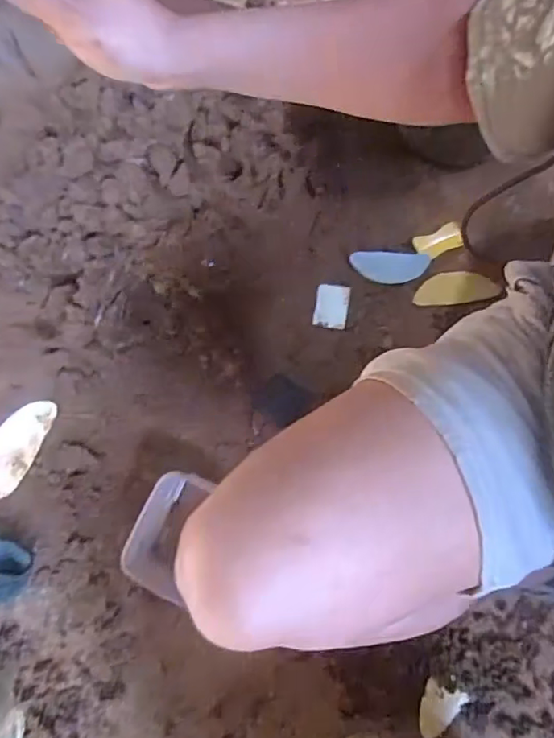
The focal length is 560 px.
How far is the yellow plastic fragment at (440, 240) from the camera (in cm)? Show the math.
Opposite edges: (415, 251), (461, 231)
Physical size ≈ 7.5 cm
Apparent size = sqrt((461 - 415)^2 + (251 - 231)^2) = 50 px
Distance = focal length * physical size / apparent size = 560 * 7.5 / 50 = 84.0 cm
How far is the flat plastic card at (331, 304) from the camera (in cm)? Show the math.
Opposite edges: (335, 284), (327, 329)
Physical size ≈ 6.7 cm
Apparent size = sqrt((335 - 327)^2 + (329 - 284)^2) = 46 px
Distance = focal length * physical size / apparent size = 560 * 6.7 / 46 = 81.6 cm
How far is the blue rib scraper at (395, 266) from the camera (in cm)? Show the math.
Opposite edges: (348, 262), (431, 262)
Physical size ≈ 12.3 cm
Apparent size = 431 - 348 = 83 px
Distance = focal length * physical size / apparent size = 560 * 12.3 / 83 = 83.0 cm
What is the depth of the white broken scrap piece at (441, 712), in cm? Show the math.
Opposite edges: (449, 689), (425, 737)
Physical size ≈ 6.8 cm
Apparent size = sqrt((449 - 425)^2 + (737 - 689)^2) = 54 px
Distance = focal length * physical size / apparent size = 560 * 6.8 / 54 = 70.5 cm
